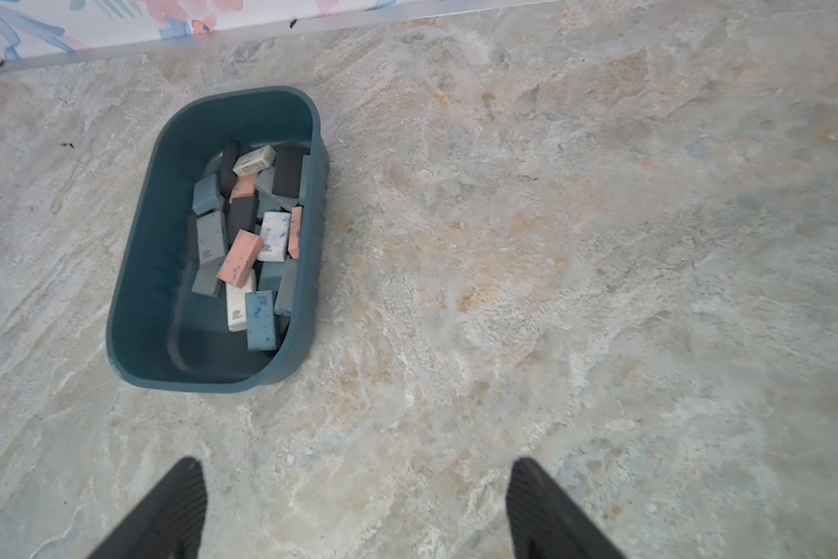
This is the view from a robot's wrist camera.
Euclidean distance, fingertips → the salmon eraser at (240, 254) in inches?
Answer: It's 11.6 inches.
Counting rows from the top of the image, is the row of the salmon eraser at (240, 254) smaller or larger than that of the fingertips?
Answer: The row number is smaller for the salmon eraser at (240, 254).
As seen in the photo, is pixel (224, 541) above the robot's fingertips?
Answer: No.
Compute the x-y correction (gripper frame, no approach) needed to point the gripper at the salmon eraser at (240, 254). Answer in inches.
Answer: It's 4.1 inches to the left and 3.6 inches down.
